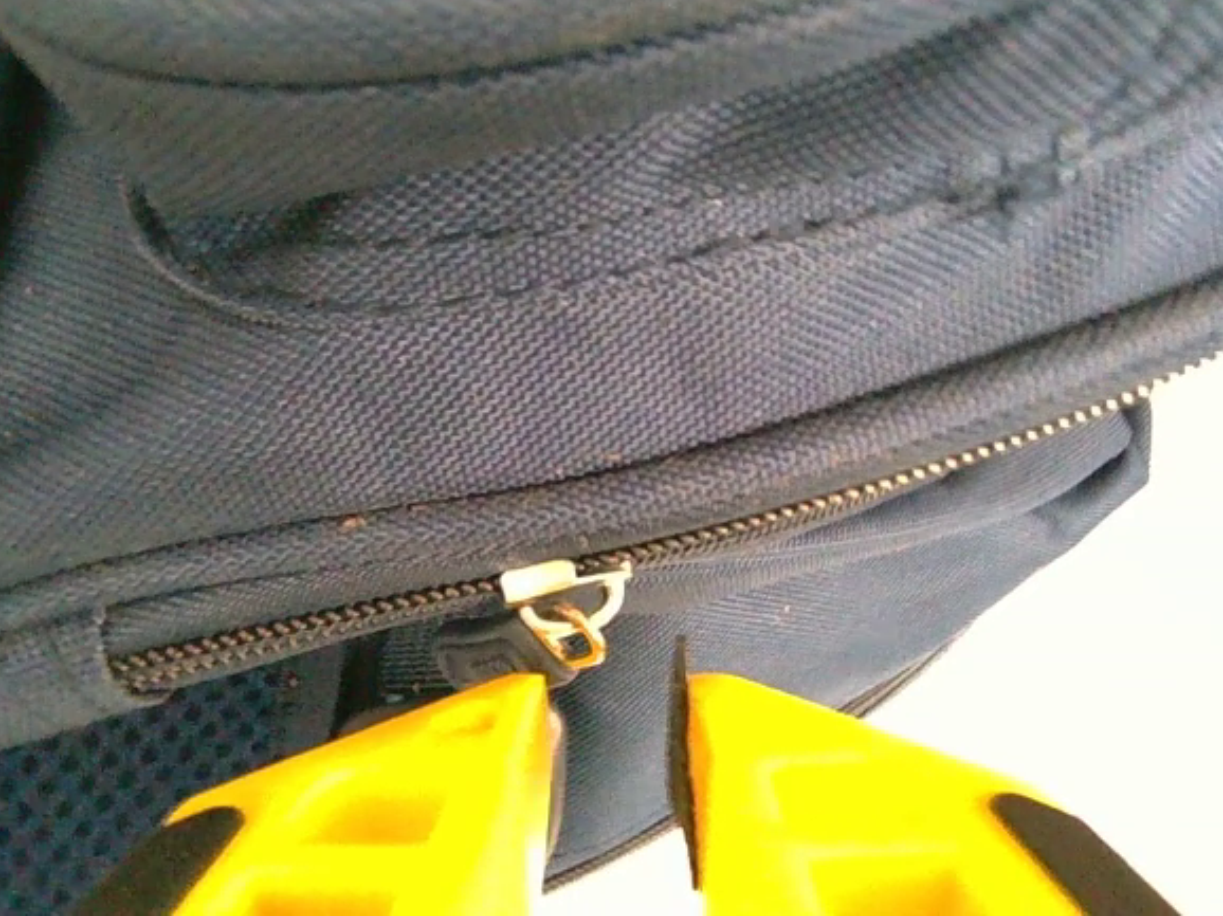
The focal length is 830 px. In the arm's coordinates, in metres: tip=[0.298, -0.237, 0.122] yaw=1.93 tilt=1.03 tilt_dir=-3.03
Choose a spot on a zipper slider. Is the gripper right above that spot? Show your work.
Zipper slider: pixel (566, 601)
Where the gripper would land: (548, 742)
Offset right in the picture ~ -0.008 m (measured in the arm's xy plane; from this camera angle, the point appears right of the landing spot)
Offset up in the picture ~ 0.010 m
Picture right, in the arm's axes = (cos(yaw), sin(yaw)) = (cos(1.93), sin(1.93)) = (-0.352, 0.936)
Picture up, in the arm's axes = (-sin(yaw), cos(yaw)) = (-0.936, -0.352)
Move = offset right * picture right + offset up * picture up = -0.008 * (-0.352, 0.936) + 0.010 * (-0.936, -0.352) = (-0.007, -0.011) m
Goal = tip + move = (0.298, -0.237) + (-0.007, -0.011) = (0.291, -0.248) m
Length of the move = sqrt((-0.007)**2 + (-0.011)**2) = 0.013 m
Lined up (within 0.02 m)? 0.013 < 0.02, so yes
